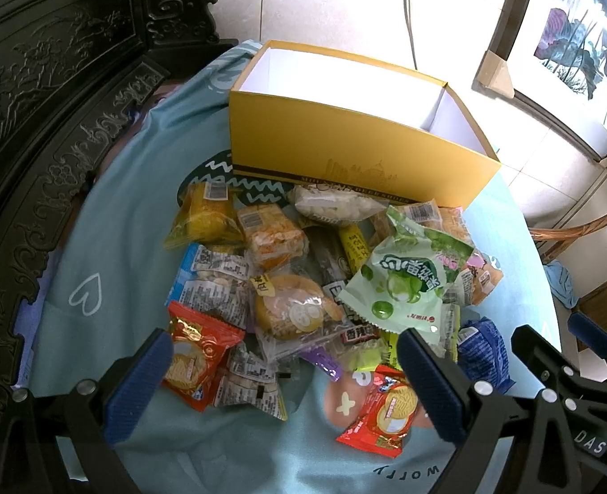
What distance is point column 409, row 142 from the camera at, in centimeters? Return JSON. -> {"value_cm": 26.6}
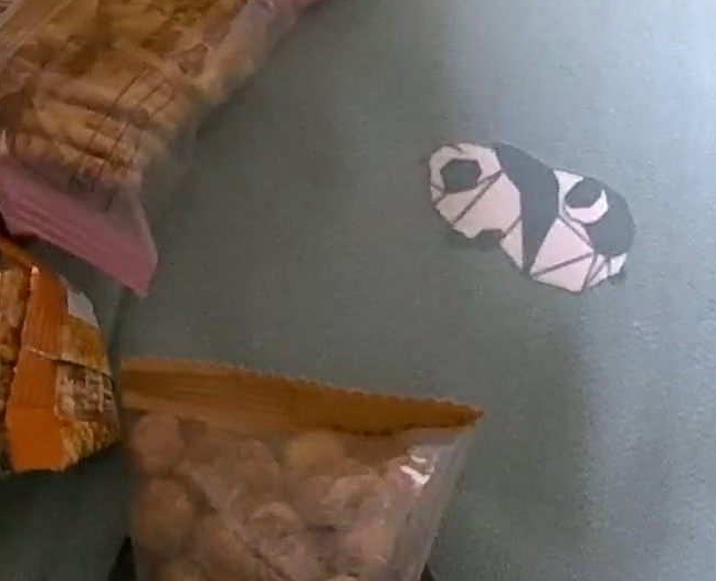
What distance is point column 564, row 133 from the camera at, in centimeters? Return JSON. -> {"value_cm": 16.4}
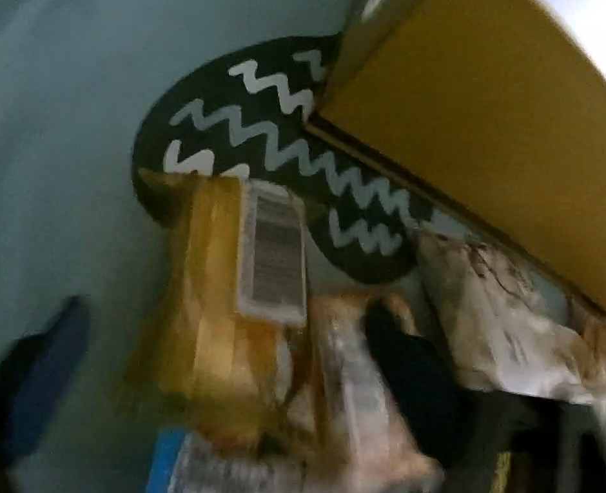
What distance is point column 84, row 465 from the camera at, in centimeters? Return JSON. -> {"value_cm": 13.1}
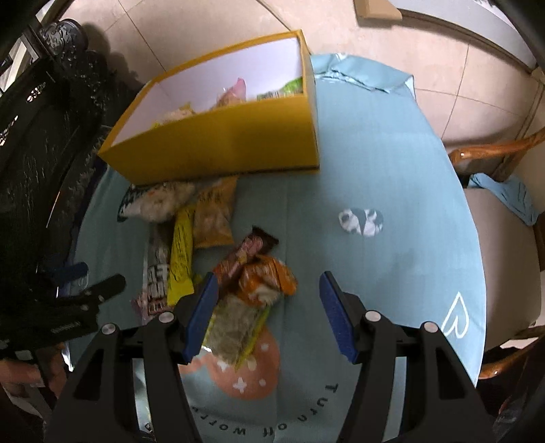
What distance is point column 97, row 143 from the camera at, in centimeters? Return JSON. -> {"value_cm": 38.0}
